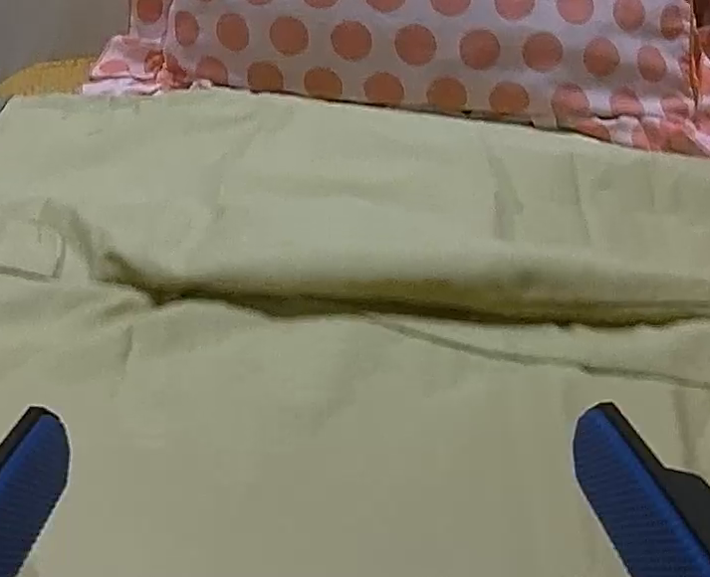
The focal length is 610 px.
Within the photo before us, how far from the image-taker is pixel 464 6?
38.2 centimetres

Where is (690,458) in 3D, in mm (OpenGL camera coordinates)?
(115, -59, -181)

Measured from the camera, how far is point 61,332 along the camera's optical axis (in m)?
0.217

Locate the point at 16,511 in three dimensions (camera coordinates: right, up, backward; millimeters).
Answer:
(-55, -38, -84)

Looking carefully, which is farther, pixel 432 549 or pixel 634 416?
pixel 634 416

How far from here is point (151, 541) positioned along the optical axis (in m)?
0.158

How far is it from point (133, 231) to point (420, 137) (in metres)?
0.182

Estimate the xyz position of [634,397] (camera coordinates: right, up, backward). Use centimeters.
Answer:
(10.2, -4.1, -20.4)

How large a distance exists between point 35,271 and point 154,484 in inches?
4.77

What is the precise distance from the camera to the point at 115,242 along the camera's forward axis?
0.244 m

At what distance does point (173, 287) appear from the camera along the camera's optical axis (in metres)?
0.237

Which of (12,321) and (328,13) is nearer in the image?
(12,321)

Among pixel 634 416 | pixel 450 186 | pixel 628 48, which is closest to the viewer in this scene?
pixel 634 416

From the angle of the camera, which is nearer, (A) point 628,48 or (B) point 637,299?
(B) point 637,299

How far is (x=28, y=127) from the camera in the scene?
14.16 inches

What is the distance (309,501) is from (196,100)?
0.299 meters

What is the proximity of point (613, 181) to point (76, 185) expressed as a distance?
28.0cm

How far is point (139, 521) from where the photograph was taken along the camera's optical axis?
162 mm

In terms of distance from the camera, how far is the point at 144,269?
0.775ft

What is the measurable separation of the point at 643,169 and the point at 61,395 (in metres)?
0.298

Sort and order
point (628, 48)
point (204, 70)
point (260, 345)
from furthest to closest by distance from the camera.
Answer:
point (204, 70)
point (628, 48)
point (260, 345)

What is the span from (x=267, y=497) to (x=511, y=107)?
0.333 m

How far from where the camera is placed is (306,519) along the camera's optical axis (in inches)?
6.64
